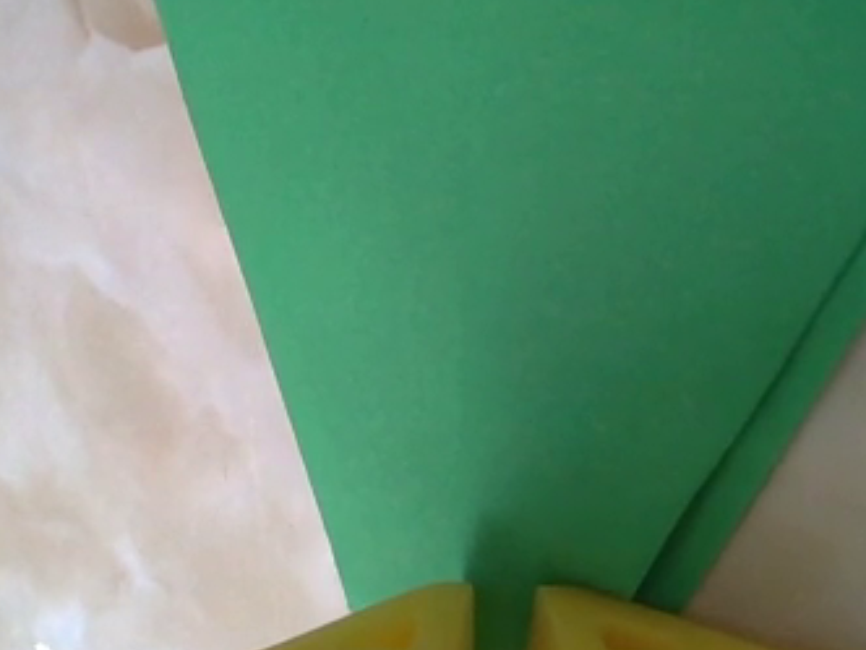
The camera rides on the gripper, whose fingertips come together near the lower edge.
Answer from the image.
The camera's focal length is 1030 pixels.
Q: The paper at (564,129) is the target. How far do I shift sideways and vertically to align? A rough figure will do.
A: 0 cm right, 5 cm up
